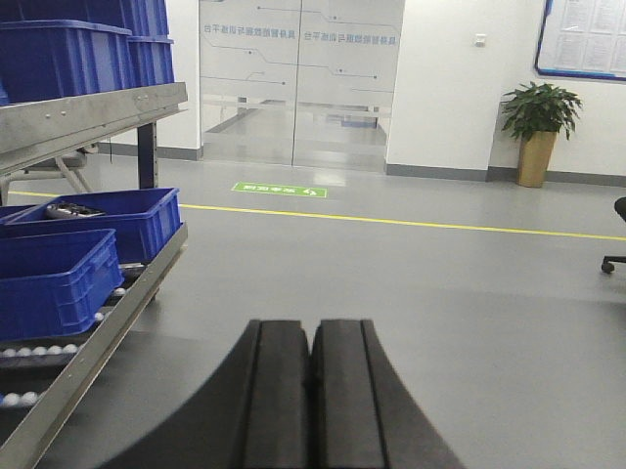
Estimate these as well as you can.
(1) Any idea how far the sloped metal roller rack seen at <87, 112> is from point <254, 238>, in feet? Roughly is fine.
Solution: Around 6 feet
(2) Tell me how far it is between point <540, 124> and point <455, 368>. (Unit: feet) Roughly is fine.
Solution: Around 11 feet
(3) How far off is the sloped metal roller rack seen at <87, 112> from whoever took this picture, in feet? Roughly is fine.
Solution: Around 3 feet
